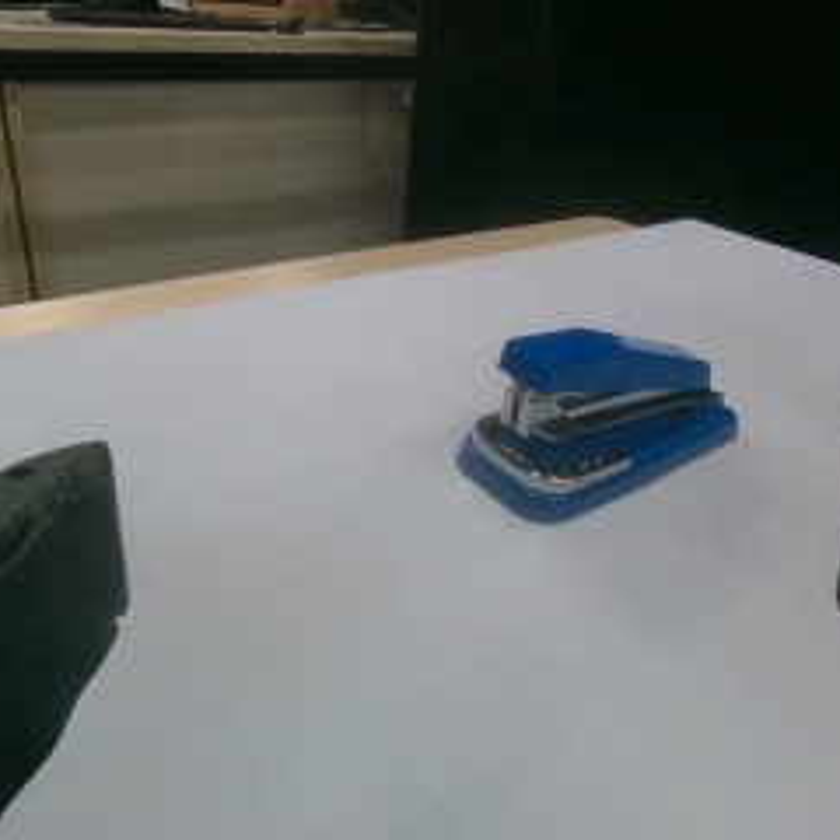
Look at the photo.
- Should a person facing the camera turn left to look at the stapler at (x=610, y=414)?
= yes
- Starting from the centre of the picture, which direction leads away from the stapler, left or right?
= left
